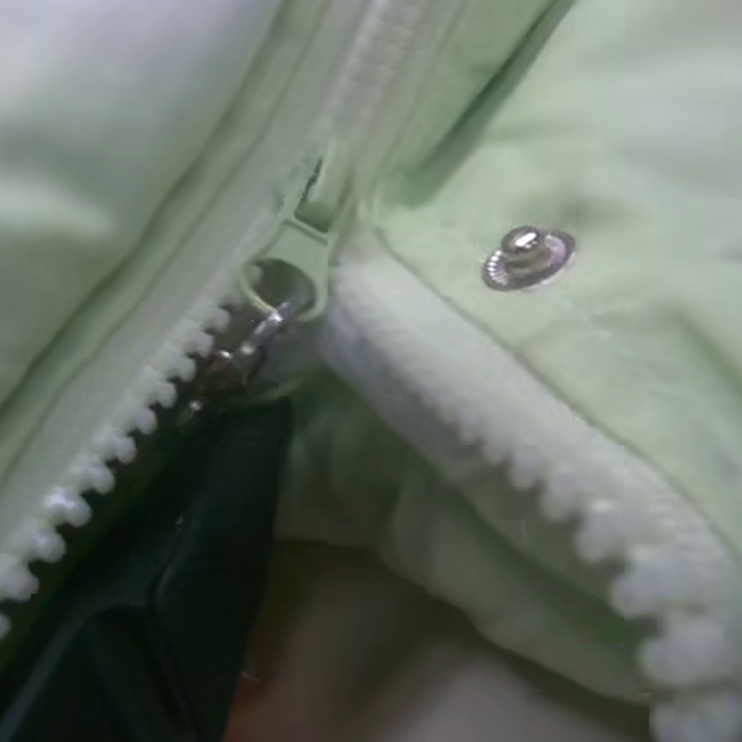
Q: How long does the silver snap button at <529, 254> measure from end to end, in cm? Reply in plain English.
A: Lengthwise, the silver snap button at <529, 254> comes in at around 1.2 centimeters.
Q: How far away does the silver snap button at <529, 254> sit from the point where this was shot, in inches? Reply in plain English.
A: From the lens, the silver snap button at <529, 254> is about 3.0 inches away.
